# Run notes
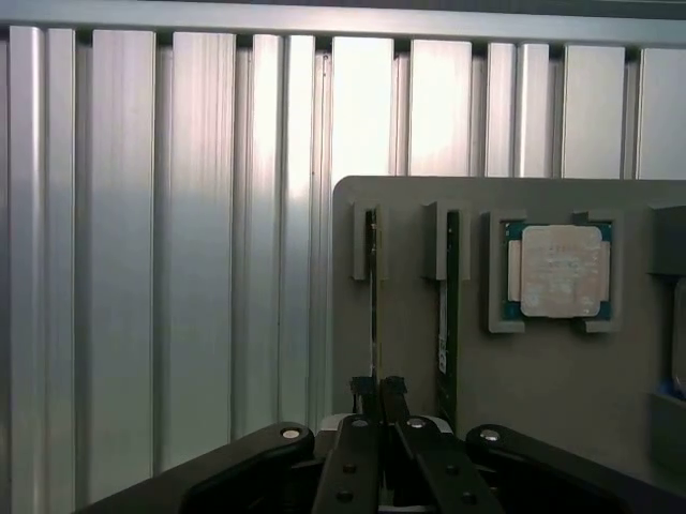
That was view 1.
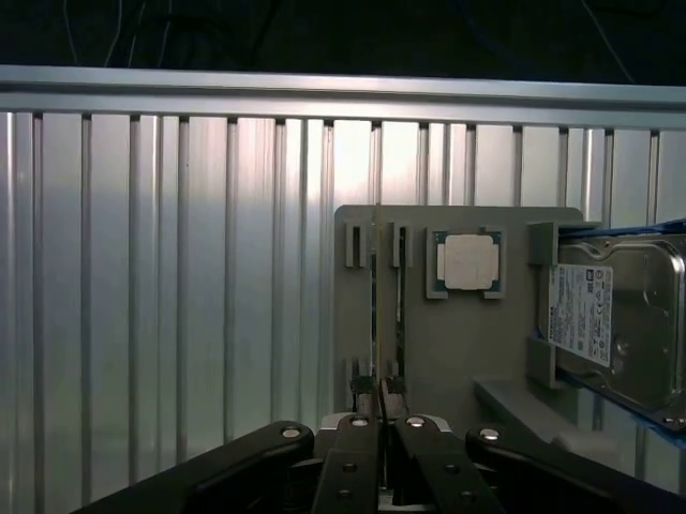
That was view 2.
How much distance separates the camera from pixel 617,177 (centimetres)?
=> 35.8 cm
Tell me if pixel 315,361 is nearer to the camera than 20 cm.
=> nope
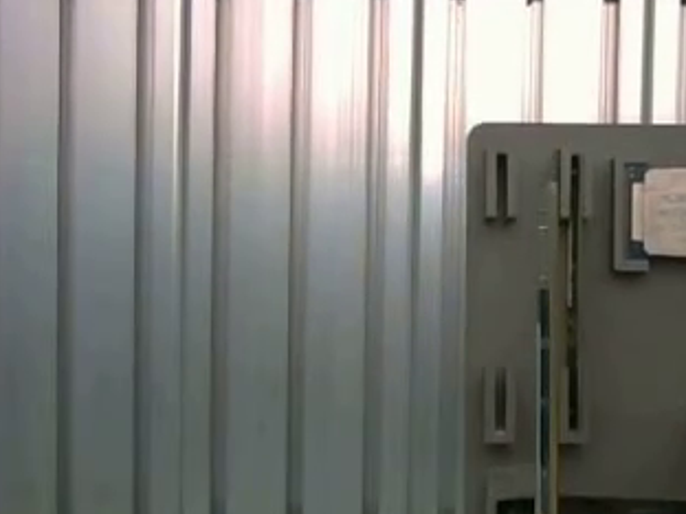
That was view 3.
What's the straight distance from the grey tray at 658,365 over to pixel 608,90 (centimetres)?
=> 14.4 cm
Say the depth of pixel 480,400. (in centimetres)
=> 43.0 cm
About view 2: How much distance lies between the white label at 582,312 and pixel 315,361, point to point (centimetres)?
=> 20.4 cm
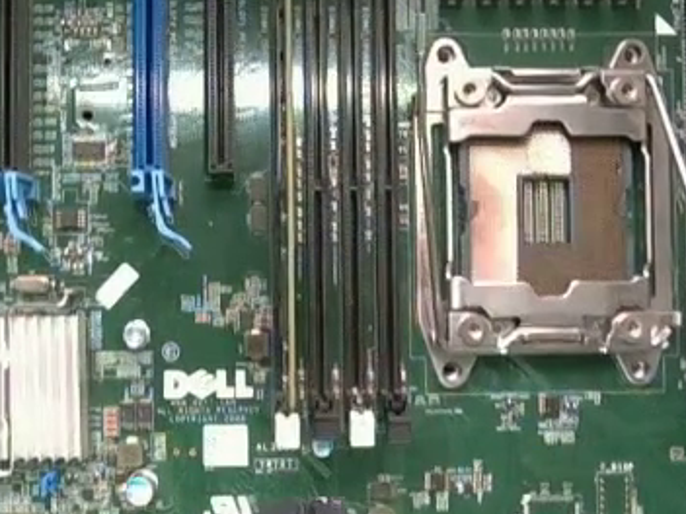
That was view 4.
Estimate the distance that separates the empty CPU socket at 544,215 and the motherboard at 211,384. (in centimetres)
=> 11.0 cm
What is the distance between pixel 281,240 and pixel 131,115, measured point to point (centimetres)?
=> 5.8 cm
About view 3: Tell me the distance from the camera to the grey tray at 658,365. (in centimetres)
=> 42.1 cm
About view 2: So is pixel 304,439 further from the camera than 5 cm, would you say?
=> yep
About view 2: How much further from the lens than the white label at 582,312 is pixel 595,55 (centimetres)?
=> 92.6 cm
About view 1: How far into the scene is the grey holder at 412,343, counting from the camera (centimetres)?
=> 20.7 cm
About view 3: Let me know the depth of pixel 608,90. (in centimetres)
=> 43.9 cm
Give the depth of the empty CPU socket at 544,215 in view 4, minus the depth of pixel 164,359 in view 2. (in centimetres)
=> -11.6 cm
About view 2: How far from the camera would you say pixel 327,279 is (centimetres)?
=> 35.3 cm
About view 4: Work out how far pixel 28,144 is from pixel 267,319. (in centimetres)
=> 8.8 cm
